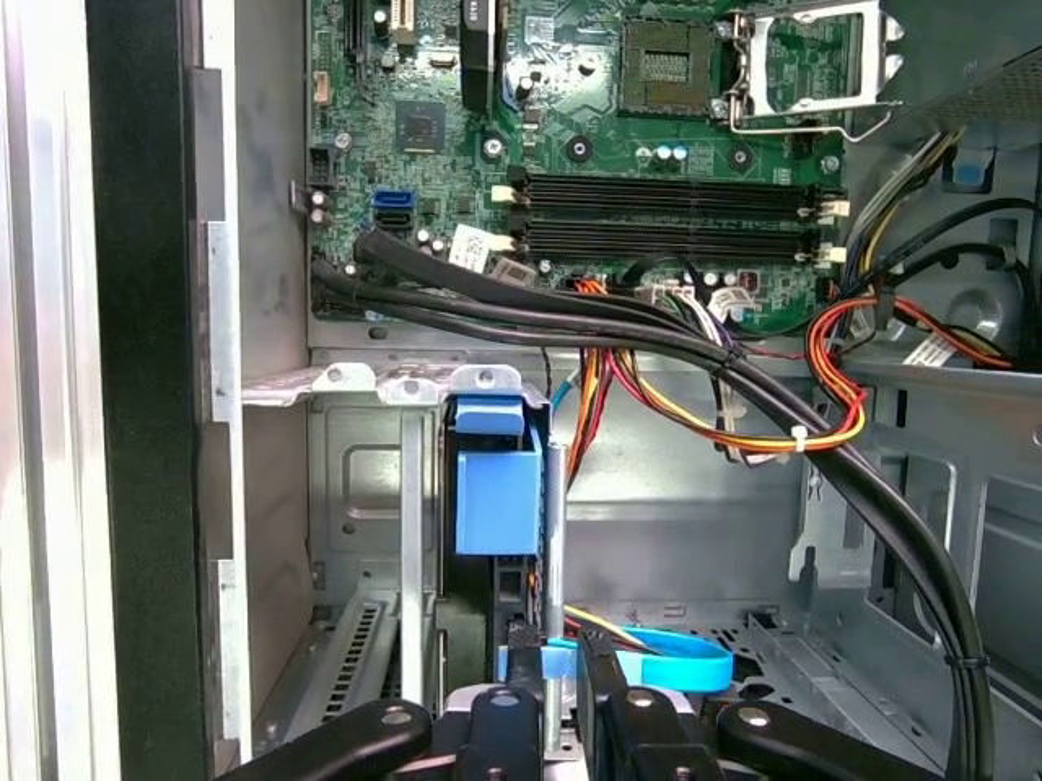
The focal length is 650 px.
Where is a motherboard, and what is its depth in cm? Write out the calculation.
Pixel: (547, 129)
Edge pixels: (309, 157), (841, 167)
Size in the image = sqrt((841 - 309)**2 + (167 - 157)**2) = 532 px
Physical size ~ 24.3 cm
Distance = focal length * physical size / size in the image = 650 * 24.3 / 532 = 29.7 cm
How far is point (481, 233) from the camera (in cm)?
22.3
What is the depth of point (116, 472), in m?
0.138
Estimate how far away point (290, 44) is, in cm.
26.3
